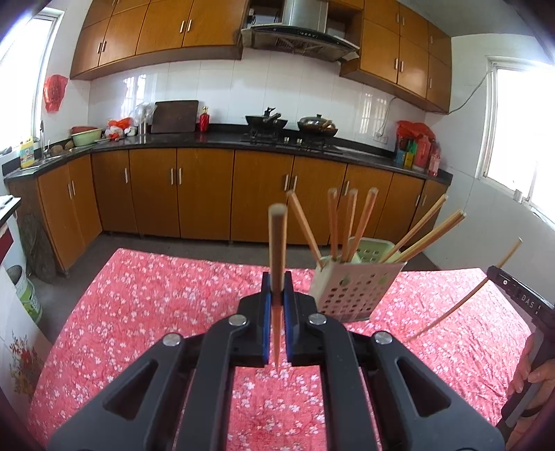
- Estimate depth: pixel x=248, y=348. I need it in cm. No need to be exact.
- Pixel x=248, y=348 has a depth from the camera of 7 centimeters.
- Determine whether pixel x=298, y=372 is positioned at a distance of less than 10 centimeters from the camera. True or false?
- False
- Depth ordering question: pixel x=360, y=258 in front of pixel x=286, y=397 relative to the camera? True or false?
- False
